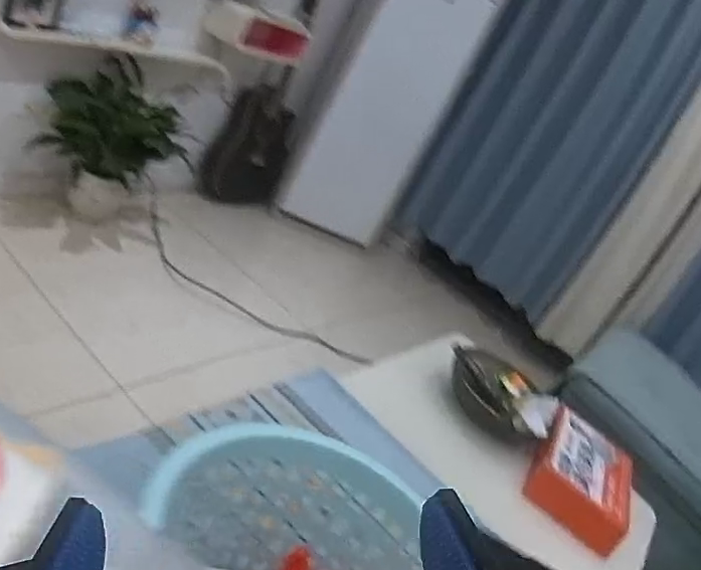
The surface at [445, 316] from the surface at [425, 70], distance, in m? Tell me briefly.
The surface at [445, 316] and the surface at [425, 70] are 1.03 m apart.

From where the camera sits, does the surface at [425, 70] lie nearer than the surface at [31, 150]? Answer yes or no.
no

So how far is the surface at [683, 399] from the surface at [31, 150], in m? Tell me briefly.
The distance separating the surface at [683, 399] and the surface at [31, 150] is roughly 2.32 m.

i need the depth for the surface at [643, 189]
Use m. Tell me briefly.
Looking through the camera, the surface at [643, 189] is about 2.37 m away.

